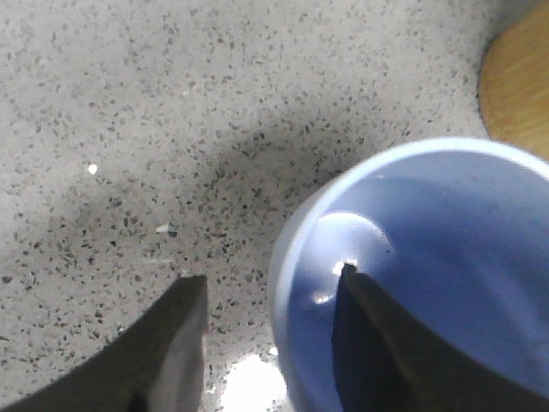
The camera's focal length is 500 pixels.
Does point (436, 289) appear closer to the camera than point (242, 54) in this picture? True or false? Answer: true
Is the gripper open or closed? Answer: Open
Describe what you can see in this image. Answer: A close-up view looks down on a speckled grey surface, with two dark gripper fingers reaching in from the bottom. A round, bluish container with a pale rim fills the lower right, and one finger is over its inside. Part of a tan or yellowish-brown object shows in the top right corner.
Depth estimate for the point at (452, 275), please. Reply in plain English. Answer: Seen from the camera, the point at (452, 275) lies at a depth of 0.171 m.
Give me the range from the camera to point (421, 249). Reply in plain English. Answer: Point (421, 249) appears at a camera distance of 0.186 m.
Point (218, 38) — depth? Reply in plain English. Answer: The depth at point (218, 38) is 0.212 m.
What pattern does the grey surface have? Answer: Small dark and light speckles
